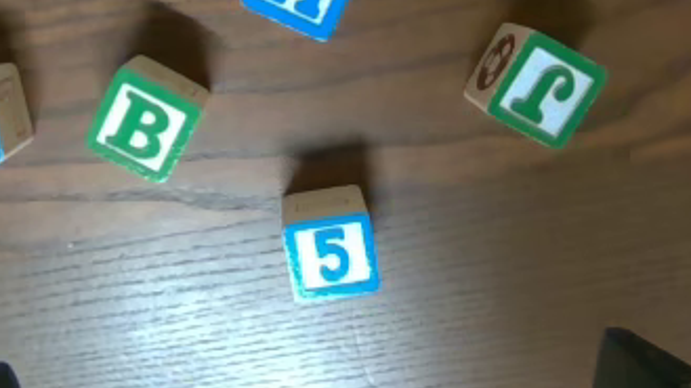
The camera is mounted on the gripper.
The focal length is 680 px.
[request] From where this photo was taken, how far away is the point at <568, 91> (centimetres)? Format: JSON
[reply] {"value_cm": 22.5}
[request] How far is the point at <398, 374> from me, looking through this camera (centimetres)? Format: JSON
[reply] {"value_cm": 28.9}
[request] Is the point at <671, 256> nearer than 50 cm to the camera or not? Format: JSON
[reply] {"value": true}
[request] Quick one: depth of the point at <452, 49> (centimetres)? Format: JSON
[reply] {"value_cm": 24.8}
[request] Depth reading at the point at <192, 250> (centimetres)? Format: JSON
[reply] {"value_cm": 26.3}
